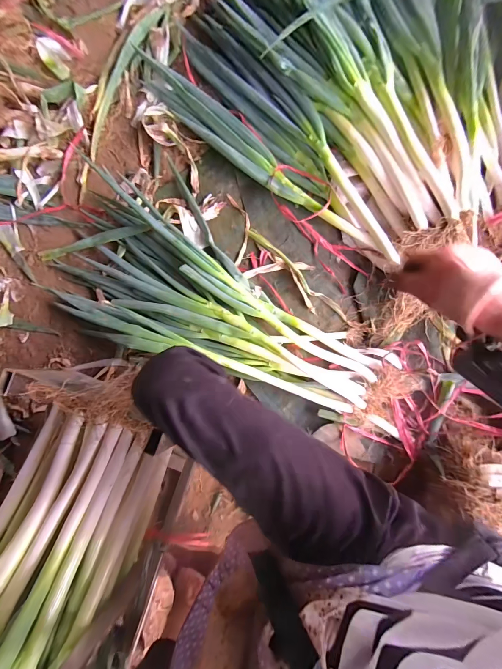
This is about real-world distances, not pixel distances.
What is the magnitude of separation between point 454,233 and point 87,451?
0.786 metres

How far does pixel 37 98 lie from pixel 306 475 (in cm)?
113.7

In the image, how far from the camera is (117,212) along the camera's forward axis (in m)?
0.777

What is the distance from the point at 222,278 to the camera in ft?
2.226

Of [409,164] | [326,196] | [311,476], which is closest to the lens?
[311,476]

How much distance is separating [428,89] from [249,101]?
1.297ft

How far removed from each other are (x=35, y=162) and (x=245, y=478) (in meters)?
0.986

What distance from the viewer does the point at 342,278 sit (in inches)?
27.61

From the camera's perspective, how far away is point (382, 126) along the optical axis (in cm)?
61.2

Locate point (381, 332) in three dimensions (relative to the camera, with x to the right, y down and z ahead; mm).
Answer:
(292, -4, 659)

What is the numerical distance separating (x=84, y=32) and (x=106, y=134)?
1.001ft

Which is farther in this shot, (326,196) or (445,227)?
(326,196)

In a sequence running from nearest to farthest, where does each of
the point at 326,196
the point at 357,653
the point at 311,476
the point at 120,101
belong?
the point at 357,653, the point at 311,476, the point at 326,196, the point at 120,101

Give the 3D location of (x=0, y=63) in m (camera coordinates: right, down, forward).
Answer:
(-0.645, -0.699, 0.757)

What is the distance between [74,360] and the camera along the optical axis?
791mm

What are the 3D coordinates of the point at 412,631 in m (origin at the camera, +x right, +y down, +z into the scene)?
(0.112, 0.206, 0.204)

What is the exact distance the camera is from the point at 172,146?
0.779 m

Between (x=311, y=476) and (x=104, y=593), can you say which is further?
(x=104, y=593)

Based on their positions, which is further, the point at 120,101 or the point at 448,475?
the point at 120,101

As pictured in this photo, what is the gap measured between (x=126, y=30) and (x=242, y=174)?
0.532 metres

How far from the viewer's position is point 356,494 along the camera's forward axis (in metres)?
0.314

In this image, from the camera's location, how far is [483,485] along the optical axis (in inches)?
19.73

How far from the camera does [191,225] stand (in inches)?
29.55
